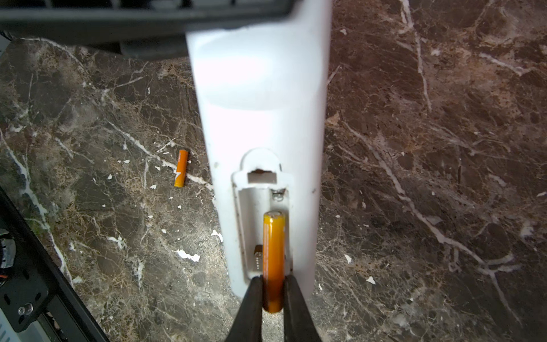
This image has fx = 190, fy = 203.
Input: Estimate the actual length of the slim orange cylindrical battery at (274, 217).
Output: 4.2 cm.
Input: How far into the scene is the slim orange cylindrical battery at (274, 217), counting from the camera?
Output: 7.9 cm.
